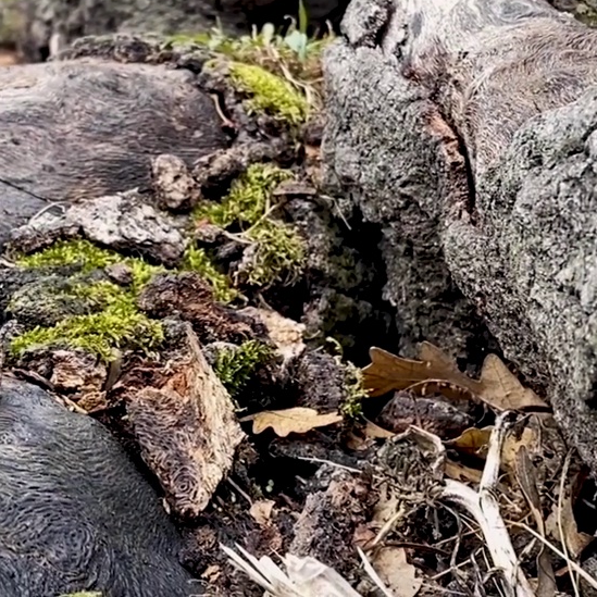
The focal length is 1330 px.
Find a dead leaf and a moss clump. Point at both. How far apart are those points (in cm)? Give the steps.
Dead leaf: at (448, 378), depth ≈ 69.5 cm
Moss clump: at (95, 296), depth ≈ 68.2 cm
Difference in the image plane ≈ 18.8 cm
Depth difference = 69.5 - 68.2 = 1.3 cm
Total distance = √(difference in the image plane² + depth difference²) = √(18.8² + 1.3²) = 18.8 cm
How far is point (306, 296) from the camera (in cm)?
78.6
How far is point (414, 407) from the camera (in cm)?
69.0
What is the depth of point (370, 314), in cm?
79.9
